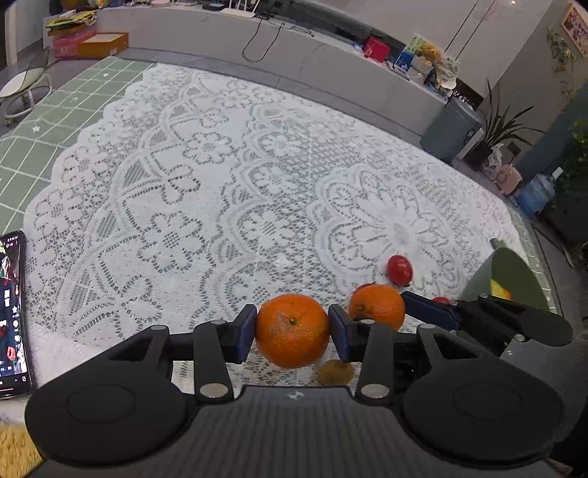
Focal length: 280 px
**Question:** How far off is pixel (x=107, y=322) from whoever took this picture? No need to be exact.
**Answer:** 0.18 metres

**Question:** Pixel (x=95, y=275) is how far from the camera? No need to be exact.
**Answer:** 0.19 metres

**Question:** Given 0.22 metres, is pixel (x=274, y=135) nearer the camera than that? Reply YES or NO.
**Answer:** NO

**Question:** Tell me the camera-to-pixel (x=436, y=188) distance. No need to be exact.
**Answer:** 0.46 metres

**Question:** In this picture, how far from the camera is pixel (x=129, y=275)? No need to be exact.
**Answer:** 0.20 metres

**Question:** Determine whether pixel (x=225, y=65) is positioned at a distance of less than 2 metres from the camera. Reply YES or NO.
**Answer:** YES

